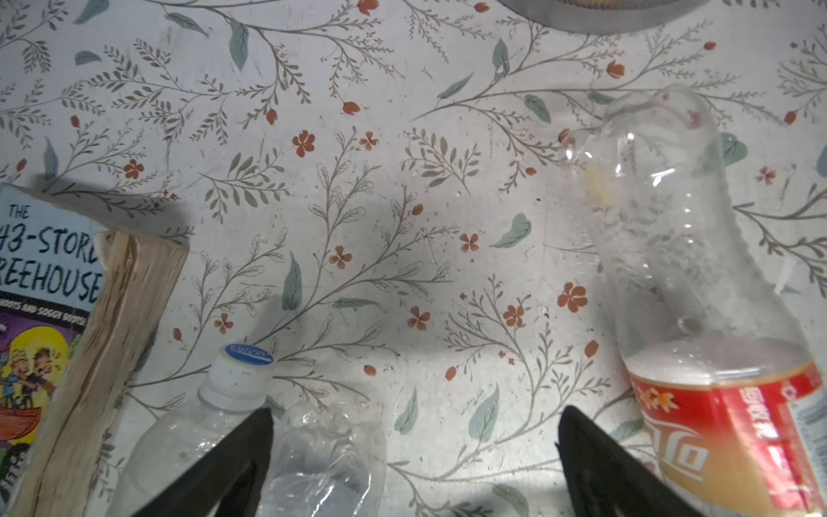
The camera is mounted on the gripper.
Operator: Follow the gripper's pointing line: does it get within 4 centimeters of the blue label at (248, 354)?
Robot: no
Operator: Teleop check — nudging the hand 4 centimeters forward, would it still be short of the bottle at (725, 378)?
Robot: no
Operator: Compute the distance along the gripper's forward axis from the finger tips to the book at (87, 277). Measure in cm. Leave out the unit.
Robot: 8.7
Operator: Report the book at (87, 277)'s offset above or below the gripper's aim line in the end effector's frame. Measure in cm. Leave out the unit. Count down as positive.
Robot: -0.4
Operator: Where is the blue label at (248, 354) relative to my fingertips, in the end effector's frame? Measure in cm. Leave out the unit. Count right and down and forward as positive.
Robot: [-8.7, 2.4, 5.6]
